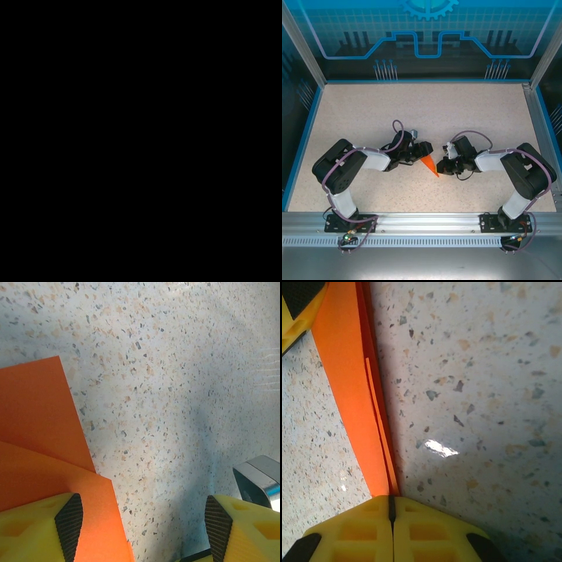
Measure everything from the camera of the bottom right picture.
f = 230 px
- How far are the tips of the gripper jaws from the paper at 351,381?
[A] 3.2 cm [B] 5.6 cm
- B
